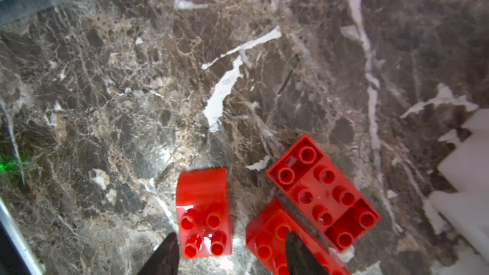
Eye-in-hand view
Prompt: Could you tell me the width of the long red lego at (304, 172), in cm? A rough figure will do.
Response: Around 3 centimetres, I'd say.

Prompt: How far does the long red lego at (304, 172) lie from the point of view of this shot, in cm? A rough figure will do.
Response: 11 centimetres.

